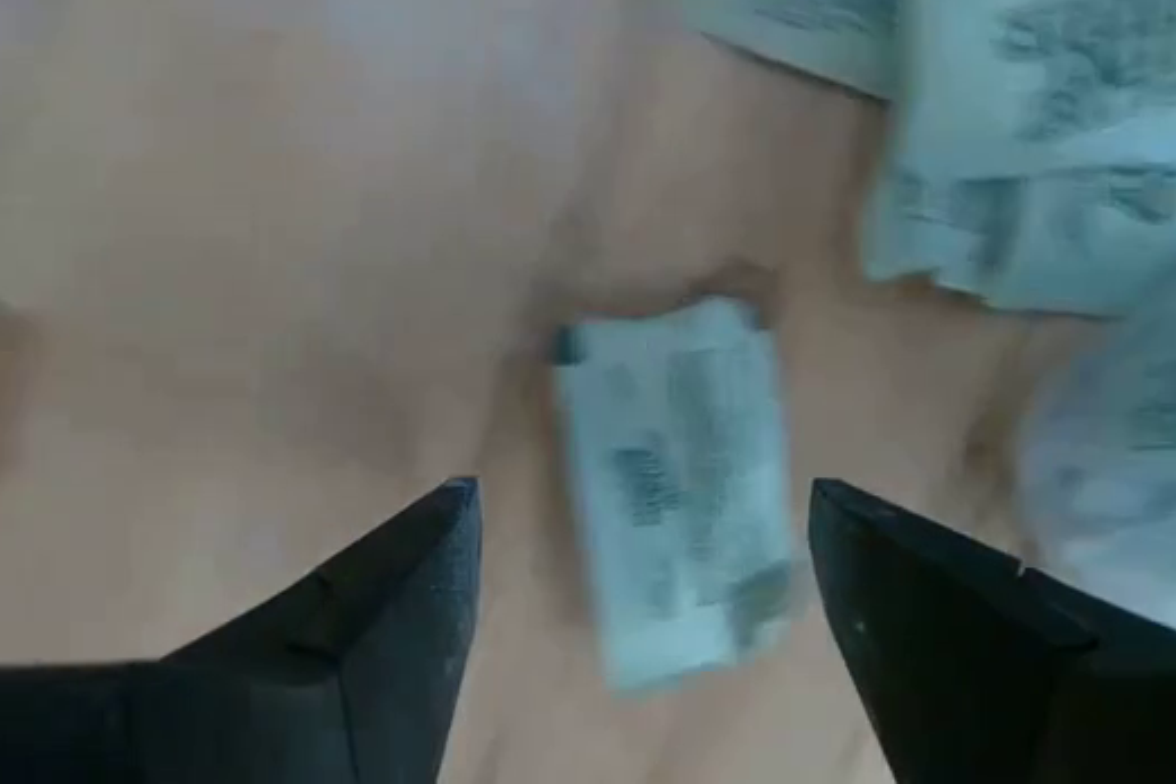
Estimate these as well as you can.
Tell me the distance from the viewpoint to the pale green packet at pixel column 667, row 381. 11.8 cm
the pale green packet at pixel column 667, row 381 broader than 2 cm yes
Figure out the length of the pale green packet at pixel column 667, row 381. 5.9 cm
